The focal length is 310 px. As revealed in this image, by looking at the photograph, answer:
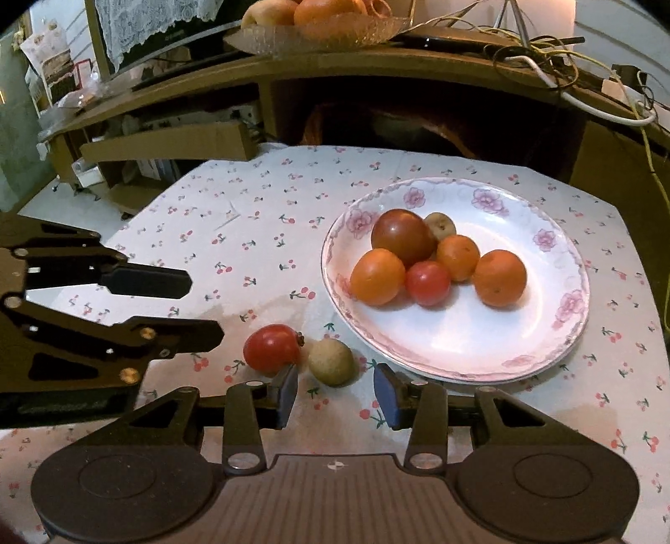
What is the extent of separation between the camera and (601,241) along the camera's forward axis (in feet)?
0.708

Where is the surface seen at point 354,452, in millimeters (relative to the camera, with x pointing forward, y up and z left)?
(147, -82, -9)

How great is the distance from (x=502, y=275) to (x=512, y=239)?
0.072m

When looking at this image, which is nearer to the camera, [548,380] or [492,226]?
[548,380]

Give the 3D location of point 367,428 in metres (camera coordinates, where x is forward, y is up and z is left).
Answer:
(0.155, -0.071, -0.016)

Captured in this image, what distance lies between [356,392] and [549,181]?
30.7cm

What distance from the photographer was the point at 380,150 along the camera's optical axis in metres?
0.351

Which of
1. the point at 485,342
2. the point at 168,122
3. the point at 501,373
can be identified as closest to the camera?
the point at 501,373

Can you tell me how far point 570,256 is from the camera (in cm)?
17.0

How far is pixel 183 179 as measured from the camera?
0.377 metres

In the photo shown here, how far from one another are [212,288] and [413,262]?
15.4cm

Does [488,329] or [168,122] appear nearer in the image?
[488,329]

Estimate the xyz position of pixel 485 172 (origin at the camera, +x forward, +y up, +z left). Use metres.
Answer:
(0.294, 0.134, -0.163)

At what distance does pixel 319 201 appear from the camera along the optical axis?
29.4 centimetres

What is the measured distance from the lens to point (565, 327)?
14.4 cm

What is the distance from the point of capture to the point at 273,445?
0.503 feet

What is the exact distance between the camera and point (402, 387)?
0.325ft

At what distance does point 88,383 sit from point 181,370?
11.8 centimetres

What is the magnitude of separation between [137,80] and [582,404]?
1363 mm

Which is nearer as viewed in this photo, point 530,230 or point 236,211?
point 530,230

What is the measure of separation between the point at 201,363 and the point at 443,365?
0.153 meters

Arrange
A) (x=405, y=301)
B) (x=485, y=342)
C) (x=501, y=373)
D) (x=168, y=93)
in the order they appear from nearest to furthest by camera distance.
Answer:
(x=501, y=373), (x=485, y=342), (x=405, y=301), (x=168, y=93)

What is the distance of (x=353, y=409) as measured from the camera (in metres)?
0.163
